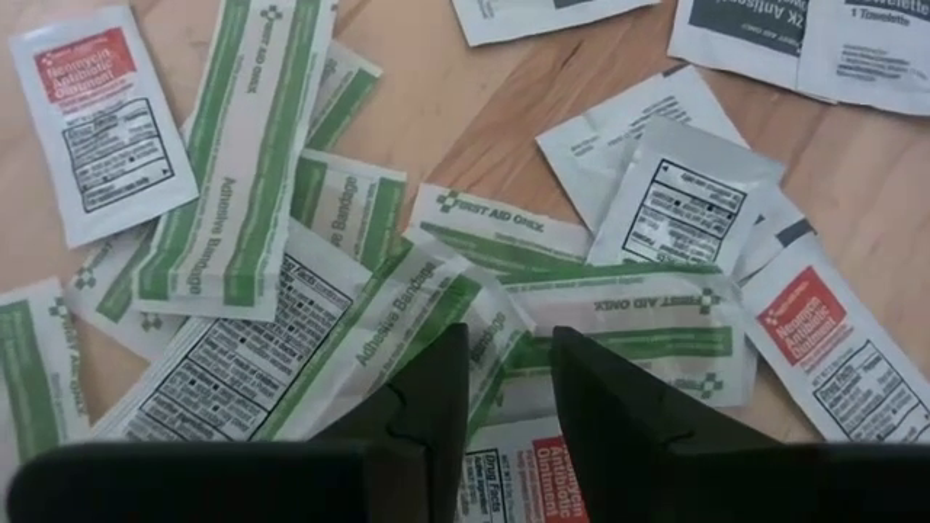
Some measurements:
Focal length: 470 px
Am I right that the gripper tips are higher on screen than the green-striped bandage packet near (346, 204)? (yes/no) No.
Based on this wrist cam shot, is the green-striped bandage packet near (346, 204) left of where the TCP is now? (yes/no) Yes.
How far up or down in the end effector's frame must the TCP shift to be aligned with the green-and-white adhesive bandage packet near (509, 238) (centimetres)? 2.0 cm up.
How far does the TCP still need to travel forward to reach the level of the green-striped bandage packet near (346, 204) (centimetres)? 1.8 cm.
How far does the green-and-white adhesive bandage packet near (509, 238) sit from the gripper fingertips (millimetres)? 25 mm.
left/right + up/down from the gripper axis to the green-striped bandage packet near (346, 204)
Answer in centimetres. 4.0 cm left and 2.8 cm up.
